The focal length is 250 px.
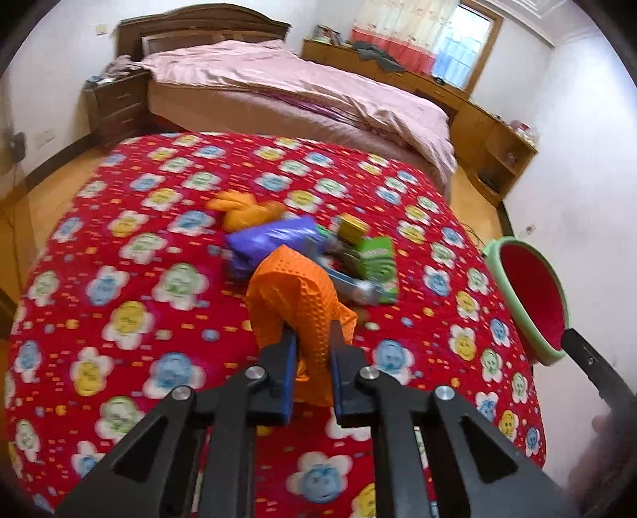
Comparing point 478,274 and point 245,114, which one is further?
point 245,114

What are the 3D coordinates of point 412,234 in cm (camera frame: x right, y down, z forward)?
(11.7, -3.5, 28.1)

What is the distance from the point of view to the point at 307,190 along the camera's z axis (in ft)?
0.933

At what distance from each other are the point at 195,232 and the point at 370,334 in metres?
0.176

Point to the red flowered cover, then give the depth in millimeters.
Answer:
(120, 247), 172 millimeters

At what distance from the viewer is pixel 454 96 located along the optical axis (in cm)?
209.5

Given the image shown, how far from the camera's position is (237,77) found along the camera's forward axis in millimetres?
913

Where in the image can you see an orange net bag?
(295,295)

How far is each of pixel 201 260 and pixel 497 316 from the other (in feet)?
1.066

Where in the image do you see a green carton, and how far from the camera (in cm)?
[376,263], 22.0 cm

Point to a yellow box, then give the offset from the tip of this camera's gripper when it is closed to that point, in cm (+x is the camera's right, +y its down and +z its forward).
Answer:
[352,227], offset (3.3, -6.6, 8.1)

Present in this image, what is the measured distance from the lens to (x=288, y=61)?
1.590 meters

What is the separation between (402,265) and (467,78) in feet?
12.005

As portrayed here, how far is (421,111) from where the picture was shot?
120.5 cm

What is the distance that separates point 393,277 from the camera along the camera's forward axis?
0.215m

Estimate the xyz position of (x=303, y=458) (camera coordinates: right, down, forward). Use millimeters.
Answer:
(-8, 121, 116)

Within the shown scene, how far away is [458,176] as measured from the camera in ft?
7.133

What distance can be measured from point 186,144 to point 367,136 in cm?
70.1

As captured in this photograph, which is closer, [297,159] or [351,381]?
[351,381]

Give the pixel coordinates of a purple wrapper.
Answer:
(271, 243)

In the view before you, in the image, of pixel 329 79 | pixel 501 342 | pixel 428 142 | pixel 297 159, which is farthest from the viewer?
pixel 329 79

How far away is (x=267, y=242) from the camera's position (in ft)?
0.584
